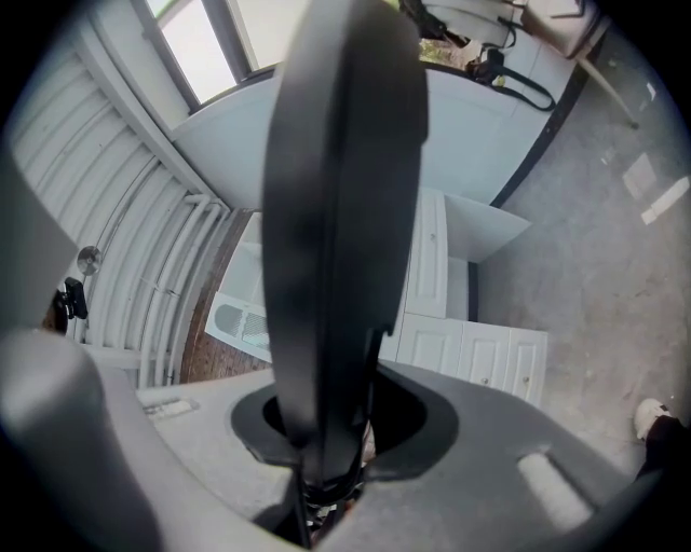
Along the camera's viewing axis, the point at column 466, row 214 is 0.728 m out.
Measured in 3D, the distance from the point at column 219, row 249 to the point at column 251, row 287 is 0.859 m.
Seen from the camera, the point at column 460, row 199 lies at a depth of 0.663 m.
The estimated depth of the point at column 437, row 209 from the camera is 0.643 m.
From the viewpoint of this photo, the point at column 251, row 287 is 1.123 m away.
